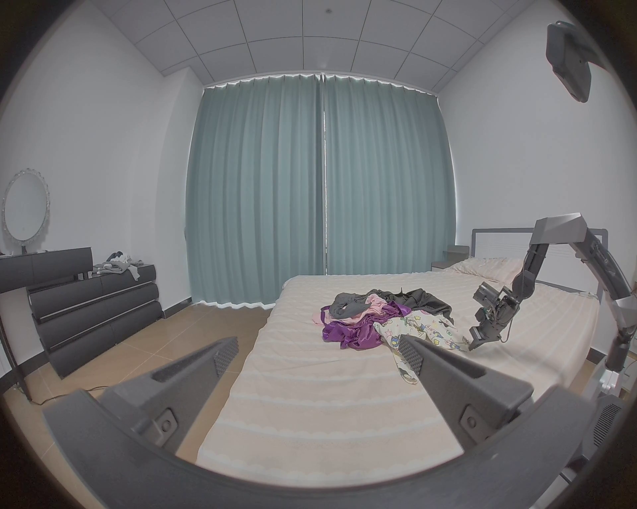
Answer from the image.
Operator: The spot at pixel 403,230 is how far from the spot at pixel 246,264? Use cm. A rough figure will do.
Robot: 179 cm
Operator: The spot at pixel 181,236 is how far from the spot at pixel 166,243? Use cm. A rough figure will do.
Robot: 24 cm
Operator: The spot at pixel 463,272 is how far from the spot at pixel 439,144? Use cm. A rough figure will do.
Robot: 168 cm
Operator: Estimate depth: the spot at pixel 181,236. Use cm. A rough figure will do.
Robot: 163 cm
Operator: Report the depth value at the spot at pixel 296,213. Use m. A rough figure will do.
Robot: 1.75 m
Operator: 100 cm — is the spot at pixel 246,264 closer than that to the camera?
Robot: Nope
